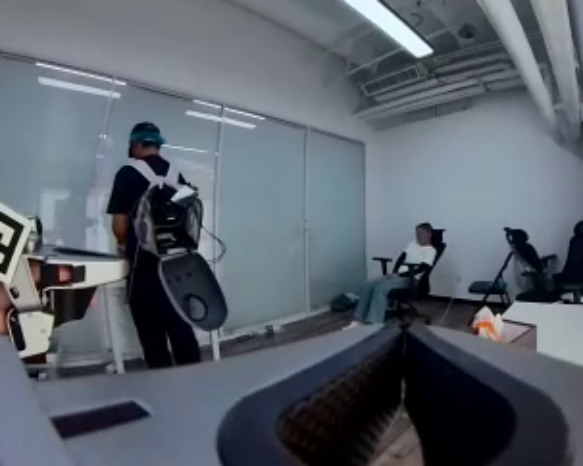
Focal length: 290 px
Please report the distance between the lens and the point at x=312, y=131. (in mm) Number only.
3766
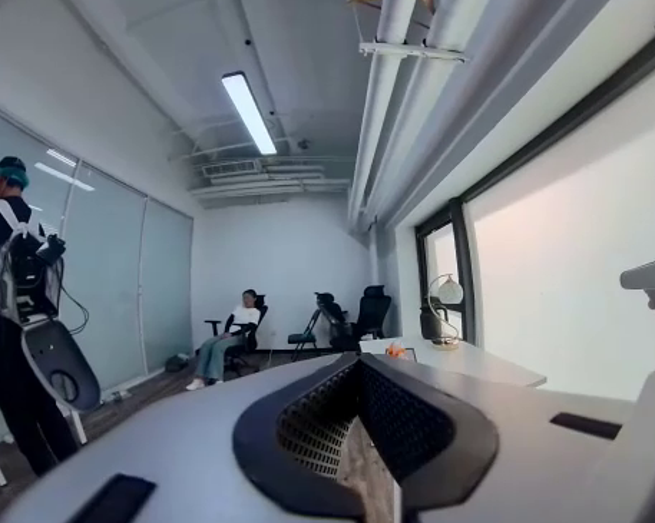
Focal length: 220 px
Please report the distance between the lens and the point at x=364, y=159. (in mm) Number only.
1395
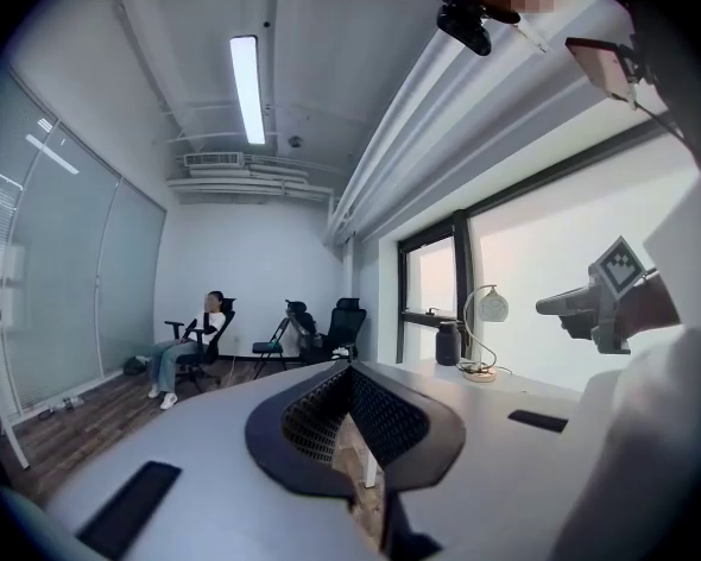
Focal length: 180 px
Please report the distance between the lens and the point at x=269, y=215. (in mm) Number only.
2797
